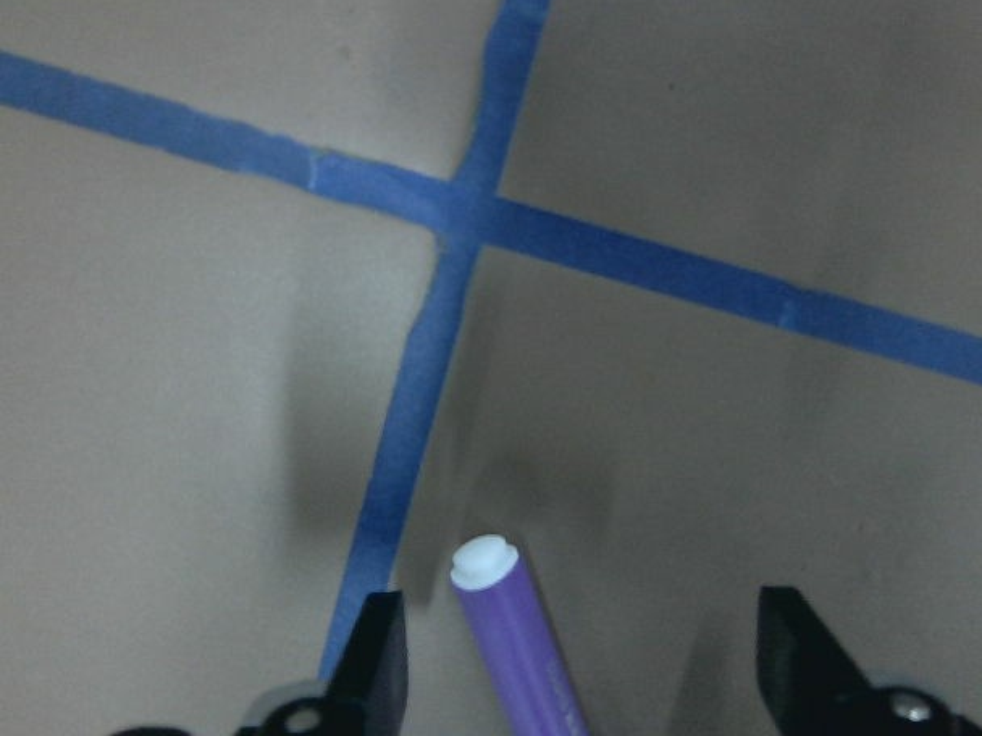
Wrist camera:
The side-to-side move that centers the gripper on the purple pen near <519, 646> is 13 mm to the left.
